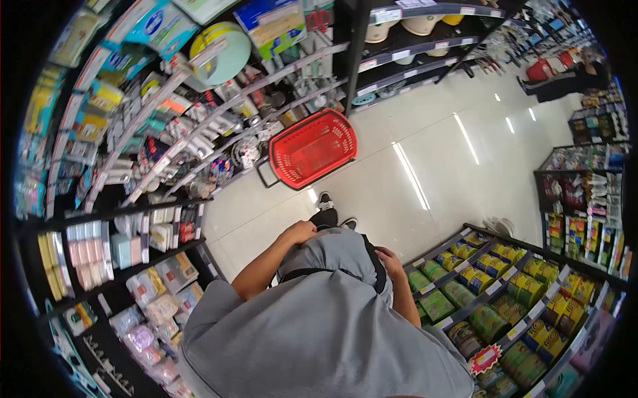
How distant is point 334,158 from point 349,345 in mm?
1270

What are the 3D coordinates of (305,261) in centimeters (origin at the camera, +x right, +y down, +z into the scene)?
(-5.2, 15.3, 48.8)

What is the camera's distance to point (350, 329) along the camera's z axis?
21.7 centimetres

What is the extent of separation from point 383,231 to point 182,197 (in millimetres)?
1470

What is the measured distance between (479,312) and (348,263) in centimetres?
75.1

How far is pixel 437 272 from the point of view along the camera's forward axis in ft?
3.511

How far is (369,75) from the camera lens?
1.053 metres

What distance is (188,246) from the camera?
1.256m

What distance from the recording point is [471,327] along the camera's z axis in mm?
593

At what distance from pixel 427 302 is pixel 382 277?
26.17 inches

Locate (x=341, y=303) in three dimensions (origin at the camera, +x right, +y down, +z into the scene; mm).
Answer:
(22, 152, 270)

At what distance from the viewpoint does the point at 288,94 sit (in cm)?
116.7

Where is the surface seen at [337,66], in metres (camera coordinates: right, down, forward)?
(0.048, -0.556, 0.717)

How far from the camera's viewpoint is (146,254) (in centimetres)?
73.2

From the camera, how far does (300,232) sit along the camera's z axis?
546mm

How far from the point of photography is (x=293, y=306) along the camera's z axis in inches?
9.69

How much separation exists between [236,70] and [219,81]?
74 mm
